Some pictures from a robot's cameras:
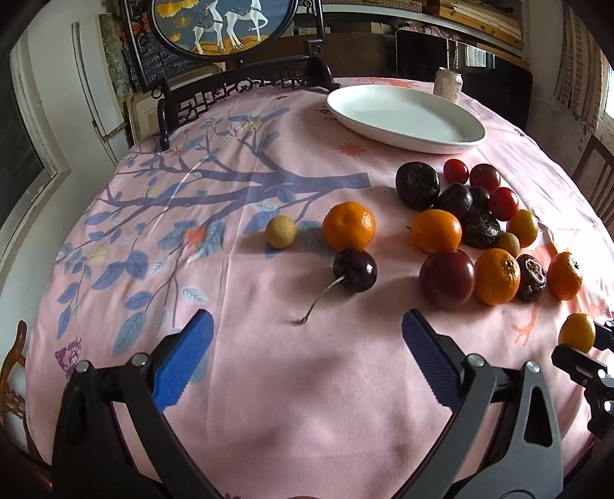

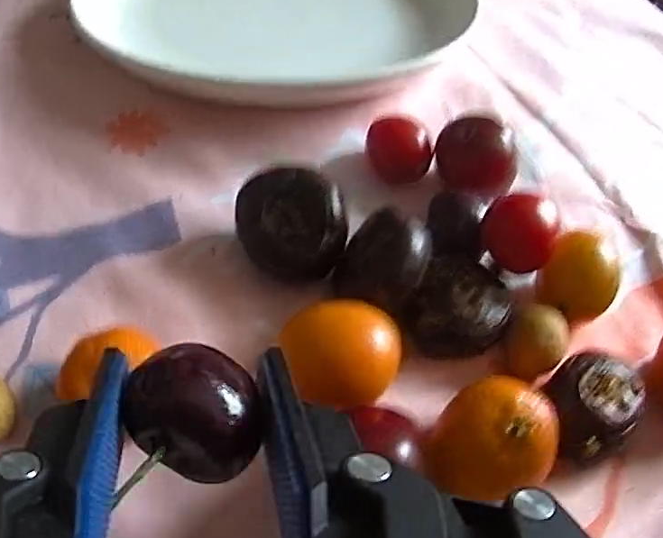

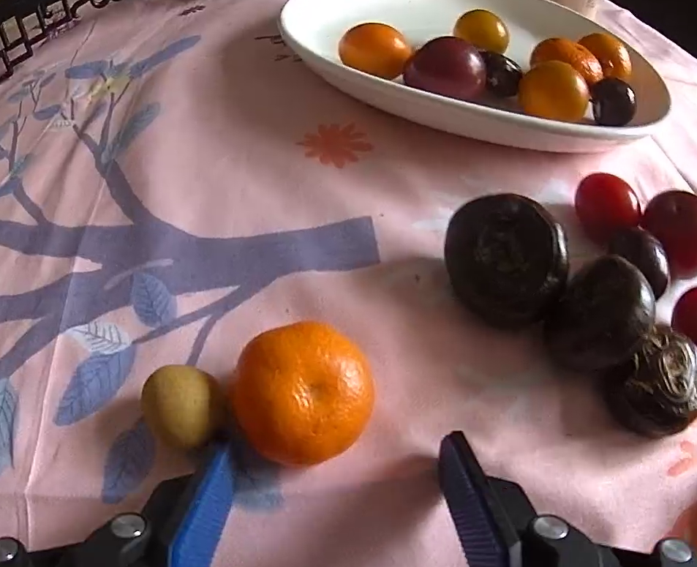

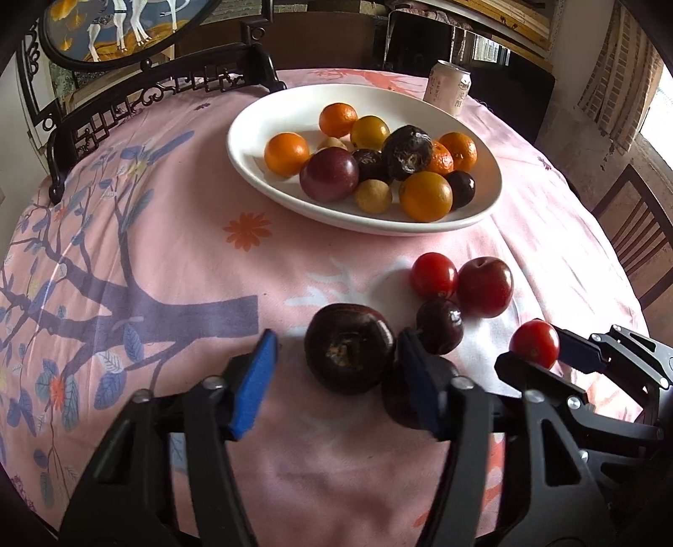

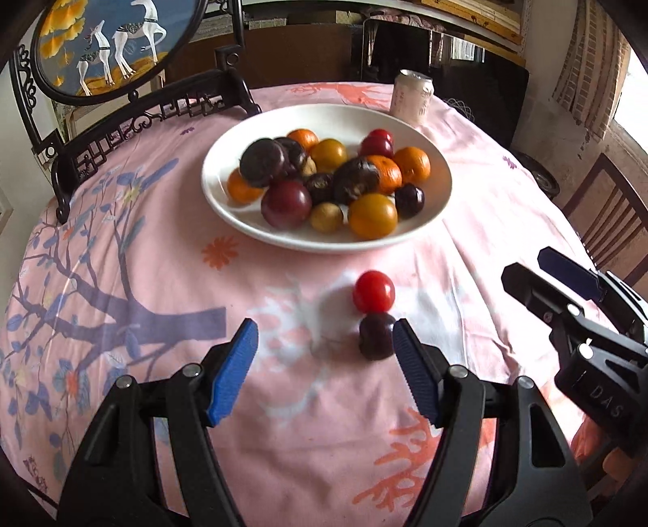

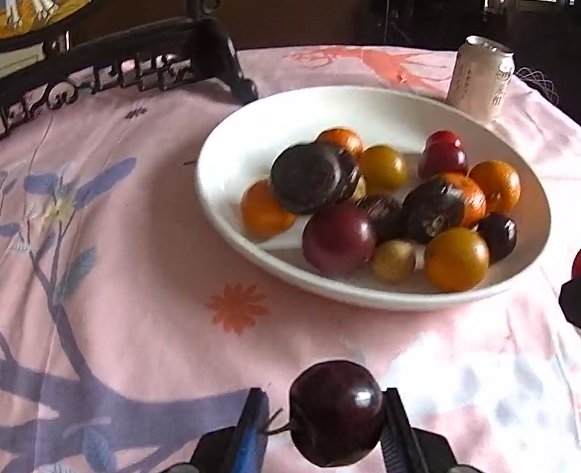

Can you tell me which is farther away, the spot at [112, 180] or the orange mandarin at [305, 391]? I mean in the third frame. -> spot at [112, 180]
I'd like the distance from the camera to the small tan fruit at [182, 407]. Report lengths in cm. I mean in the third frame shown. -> 11.1
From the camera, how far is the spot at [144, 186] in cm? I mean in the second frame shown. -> 23.4
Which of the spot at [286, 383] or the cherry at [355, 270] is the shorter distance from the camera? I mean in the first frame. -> spot at [286, 383]
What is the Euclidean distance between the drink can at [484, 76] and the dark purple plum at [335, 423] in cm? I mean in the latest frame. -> 40.7
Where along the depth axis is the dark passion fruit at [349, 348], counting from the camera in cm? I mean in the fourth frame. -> 10.9
